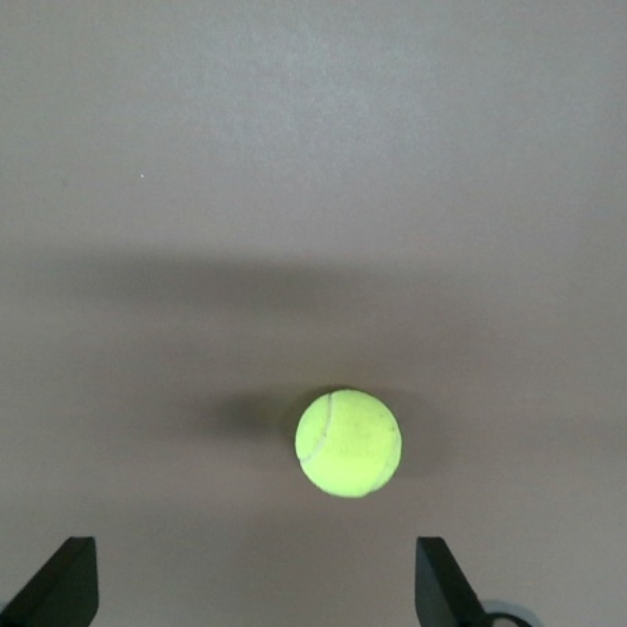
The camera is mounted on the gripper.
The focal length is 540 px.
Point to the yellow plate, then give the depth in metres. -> yellow plate not visible
